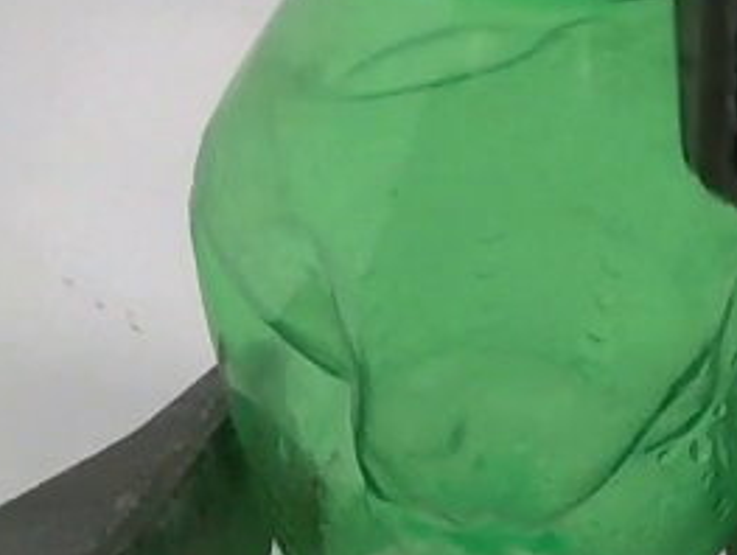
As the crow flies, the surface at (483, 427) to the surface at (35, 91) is 36 cm.
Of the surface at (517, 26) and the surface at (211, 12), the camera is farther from the surface at (211, 12).
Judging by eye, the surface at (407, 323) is 9 cm from the camera.
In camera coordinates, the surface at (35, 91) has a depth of 41 cm.
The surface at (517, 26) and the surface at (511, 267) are 2 cm apart.
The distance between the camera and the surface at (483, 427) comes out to 9 cm.
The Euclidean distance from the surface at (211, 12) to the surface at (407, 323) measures 33 cm.
